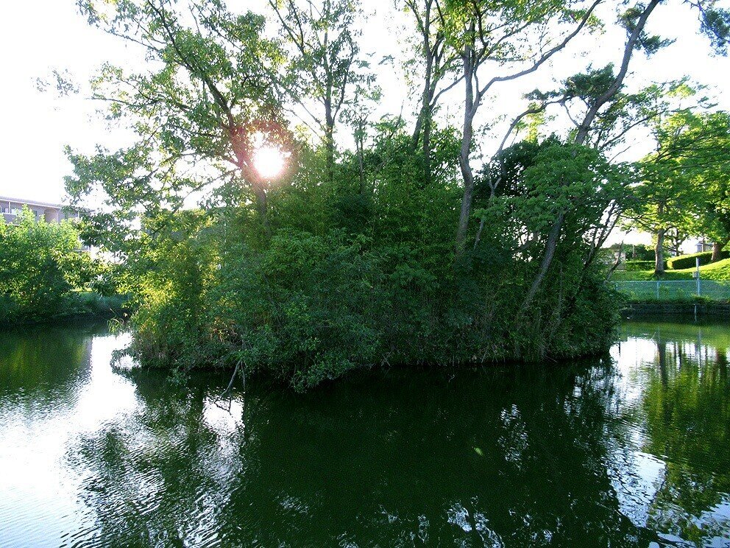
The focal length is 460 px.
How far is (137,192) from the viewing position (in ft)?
41.3

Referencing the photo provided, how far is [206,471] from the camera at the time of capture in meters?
6.59

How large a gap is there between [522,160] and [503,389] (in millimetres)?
7171

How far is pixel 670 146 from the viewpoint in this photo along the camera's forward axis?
13453 mm

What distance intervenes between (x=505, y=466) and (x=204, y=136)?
10849mm

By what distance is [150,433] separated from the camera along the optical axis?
8.23 meters

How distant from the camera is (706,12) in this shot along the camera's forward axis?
42.0 feet

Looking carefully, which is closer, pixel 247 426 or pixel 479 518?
pixel 479 518

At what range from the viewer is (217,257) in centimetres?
1286

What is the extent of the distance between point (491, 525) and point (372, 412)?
14.7ft

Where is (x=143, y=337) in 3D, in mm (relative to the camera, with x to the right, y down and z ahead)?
(-6578, 1893, 13773)

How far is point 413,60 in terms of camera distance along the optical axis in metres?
16.5

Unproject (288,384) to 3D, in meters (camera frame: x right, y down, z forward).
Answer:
(-1.90, 2.77, 11.58)

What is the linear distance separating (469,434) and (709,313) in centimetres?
2666

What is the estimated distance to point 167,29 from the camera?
454 inches

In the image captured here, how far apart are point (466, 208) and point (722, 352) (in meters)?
10.6

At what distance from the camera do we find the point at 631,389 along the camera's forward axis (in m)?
11.1

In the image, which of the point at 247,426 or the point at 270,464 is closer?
the point at 270,464

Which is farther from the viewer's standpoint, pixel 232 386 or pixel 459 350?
pixel 459 350

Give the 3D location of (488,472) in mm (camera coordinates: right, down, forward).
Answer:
(1748, 2796, 6527)

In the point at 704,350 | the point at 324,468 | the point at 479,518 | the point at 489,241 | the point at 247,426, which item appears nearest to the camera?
the point at 479,518

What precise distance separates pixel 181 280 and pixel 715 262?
38281 mm

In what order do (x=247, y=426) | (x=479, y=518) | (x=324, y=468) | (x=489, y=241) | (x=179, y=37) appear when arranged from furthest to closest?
(x=489, y=241) > (x=179, y=37) > (x=247, y=426) > (x=324, y=468) > (x=479, y=518)
